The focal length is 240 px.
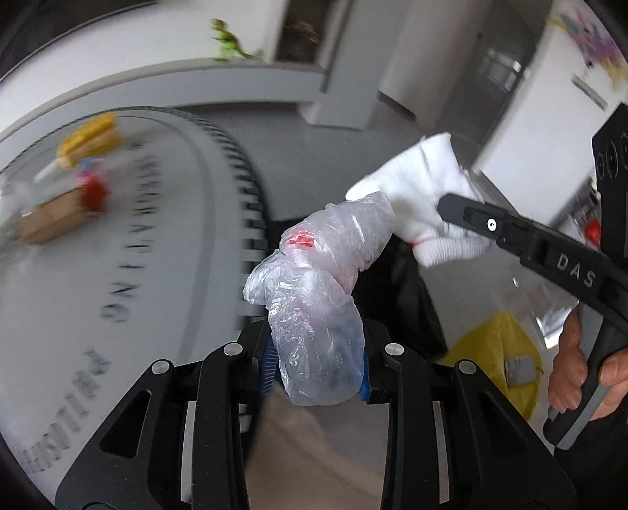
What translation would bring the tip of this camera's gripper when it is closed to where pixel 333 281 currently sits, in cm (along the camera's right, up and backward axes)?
(0.8, 2.2, 2.9)

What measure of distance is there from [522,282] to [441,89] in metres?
2.03

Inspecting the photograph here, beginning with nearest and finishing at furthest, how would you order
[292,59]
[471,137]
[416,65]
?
[292,59] < [416,65] < [471,137]

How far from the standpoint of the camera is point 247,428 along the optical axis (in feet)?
0.39

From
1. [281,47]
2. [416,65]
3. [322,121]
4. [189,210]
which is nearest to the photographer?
[189,210]

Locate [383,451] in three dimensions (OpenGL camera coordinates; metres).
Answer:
(0.168, -0.496, -0.430)

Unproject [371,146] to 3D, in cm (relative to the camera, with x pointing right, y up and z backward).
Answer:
(34.5, 63.8, -136.5)

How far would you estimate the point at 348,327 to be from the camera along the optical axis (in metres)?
0.09

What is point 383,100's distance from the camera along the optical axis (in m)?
2.43

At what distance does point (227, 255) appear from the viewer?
0.20 metres

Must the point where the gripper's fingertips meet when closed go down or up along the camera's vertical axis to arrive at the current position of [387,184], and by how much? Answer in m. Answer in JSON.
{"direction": "up", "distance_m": 0.077}

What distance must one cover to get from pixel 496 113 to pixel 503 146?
1.72m

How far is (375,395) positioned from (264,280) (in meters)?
0.07

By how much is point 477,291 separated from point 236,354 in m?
1.05

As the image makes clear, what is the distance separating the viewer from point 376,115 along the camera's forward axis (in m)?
1.85

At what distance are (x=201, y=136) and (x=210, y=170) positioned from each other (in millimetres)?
97

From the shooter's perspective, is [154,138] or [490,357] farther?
[490,357]

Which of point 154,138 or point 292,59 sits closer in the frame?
point 154,138

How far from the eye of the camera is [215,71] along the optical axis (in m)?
0.85

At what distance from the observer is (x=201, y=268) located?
181 millimetres

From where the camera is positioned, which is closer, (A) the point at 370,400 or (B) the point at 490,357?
(A) the point at 370,400

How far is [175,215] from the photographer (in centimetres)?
20.7

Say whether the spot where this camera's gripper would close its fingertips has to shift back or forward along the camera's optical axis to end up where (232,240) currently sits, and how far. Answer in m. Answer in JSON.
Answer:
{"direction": "forward", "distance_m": 0.075}

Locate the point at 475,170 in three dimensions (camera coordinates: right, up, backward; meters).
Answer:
(1.393, 0.708, -1.704)

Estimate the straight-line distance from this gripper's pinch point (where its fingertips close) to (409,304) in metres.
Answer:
0.41

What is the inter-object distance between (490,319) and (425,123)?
242.5 centimetres

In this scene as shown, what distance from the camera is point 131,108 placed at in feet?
1.10
